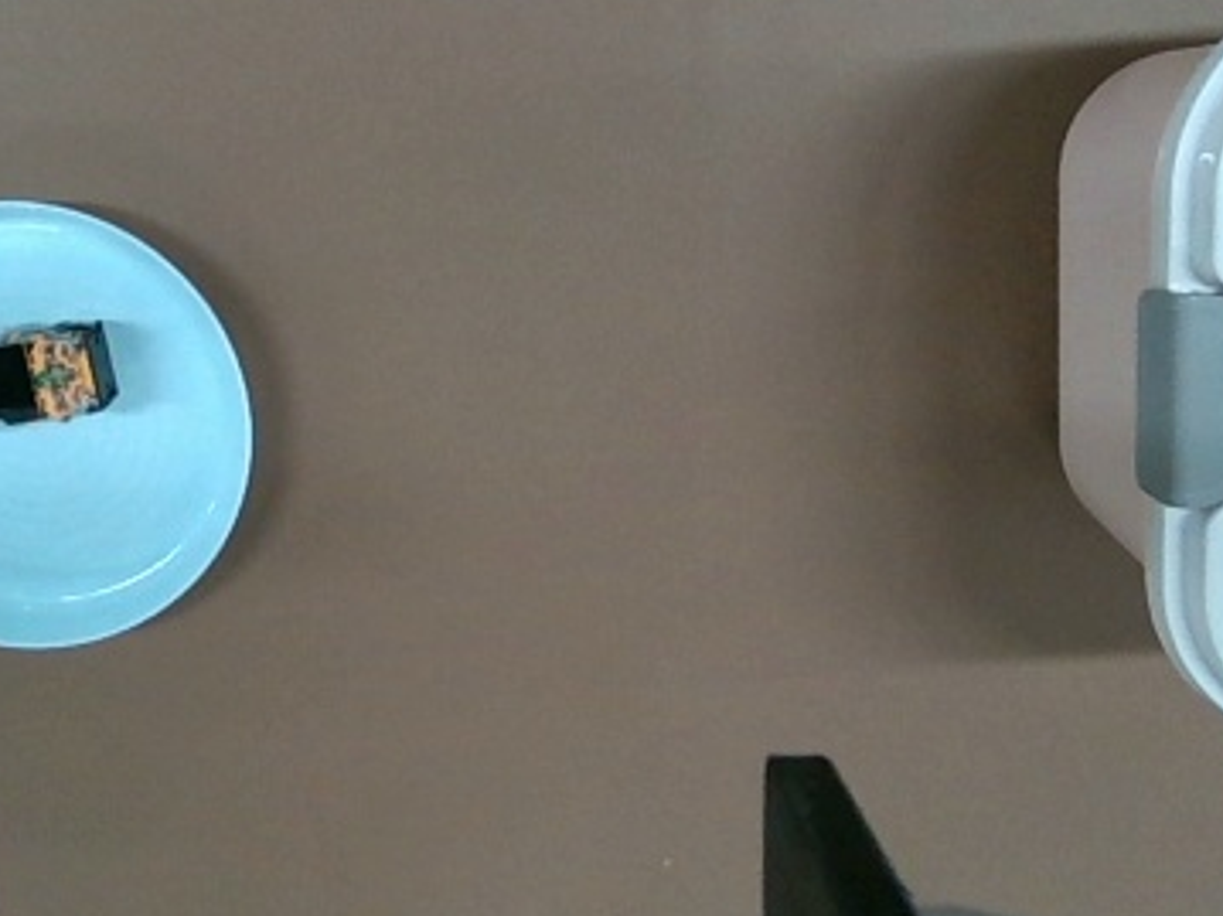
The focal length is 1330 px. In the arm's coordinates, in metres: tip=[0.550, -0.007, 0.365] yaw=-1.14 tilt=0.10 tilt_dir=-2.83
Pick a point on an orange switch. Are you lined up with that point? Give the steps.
Orange switch: pixel (28, 379)
Spot straight below the gripper: (451, 275)
Error right in the picture ≈ -0.163 m
Error up in the picture ≈ -0.032 m
Picture right, in the arm's axes = (cos(yaw), sin(yaw)) = (cos(-1.14), sin(-1.14)) = (0.418, -0.909)
Picture up, in the arm's axes = (-sin(yaw), cos(yaw)) = (0.909, 0.418)
Move = error right · picture right + error up · picture up = -0.163 · (0.418, -0.909) + (-0.032) · (0.909, 0.418) = (-0.097, 0.135) m
Goal = tip + move = (0.550, -0.007) + (-0.097, 0.135) = (0.453, 0.128) m
Distance to move = √((-0.097)² + 0.135²) = 0.166 m
Lined up (within 0.02 m)? 0.166 ≥ 0.02, so no
